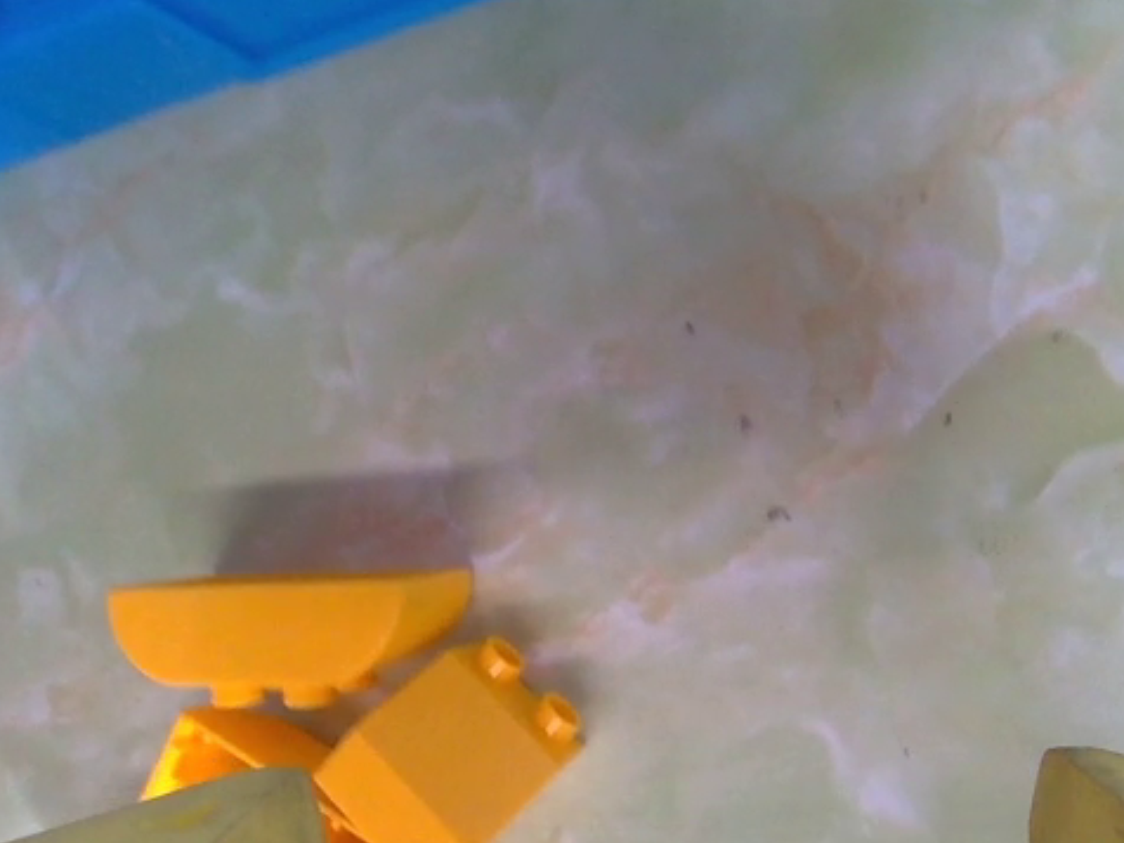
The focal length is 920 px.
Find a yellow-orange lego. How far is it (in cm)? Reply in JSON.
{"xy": [303, 636], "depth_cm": 16.8}
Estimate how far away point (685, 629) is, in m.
0.18
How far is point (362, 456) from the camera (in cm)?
20.2
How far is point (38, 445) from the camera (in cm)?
22.2
